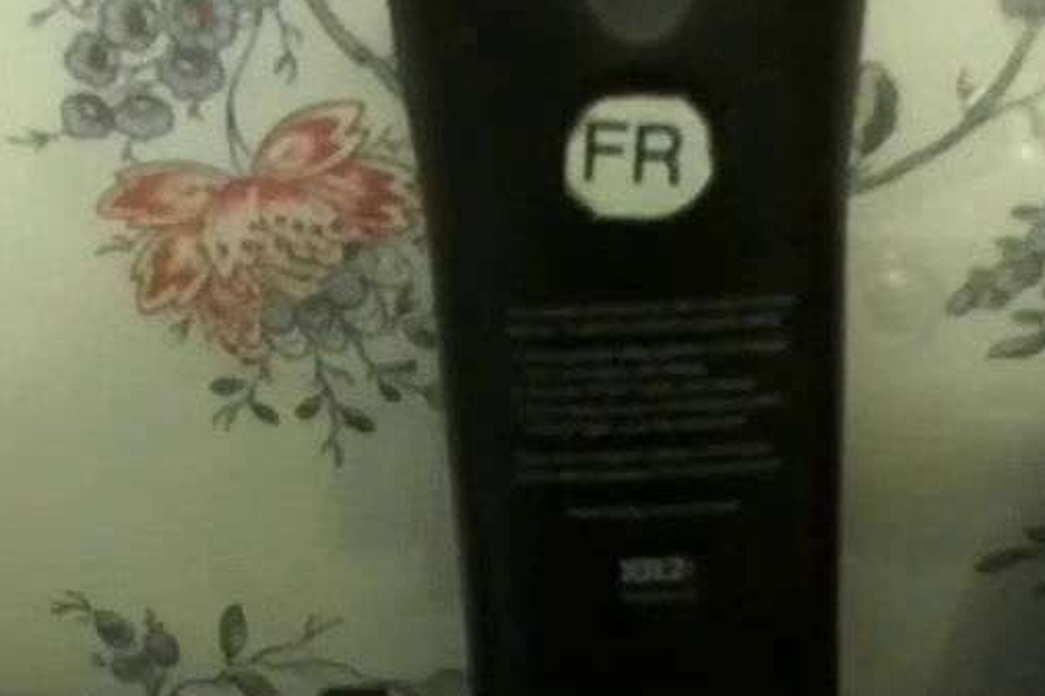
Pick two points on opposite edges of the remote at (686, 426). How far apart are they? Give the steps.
Real size ≈ 4.3 cm
Opposite edges: (450, 426), (840, 426)
Size in pixels = 840 - 450 = 390 px
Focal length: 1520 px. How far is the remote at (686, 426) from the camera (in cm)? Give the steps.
Distance from the camera = focal length · real size / size in pixels = 1520 · 4.3 / 390 = 16.8 cm
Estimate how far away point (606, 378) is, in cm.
16.1
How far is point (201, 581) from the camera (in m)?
0.201
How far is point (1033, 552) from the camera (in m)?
0.191
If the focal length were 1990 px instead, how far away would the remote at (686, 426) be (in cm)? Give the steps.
Distance from the camera = focal length · real size / size in pixels = 1990 · 4.3 / 390 = 21.9 cm
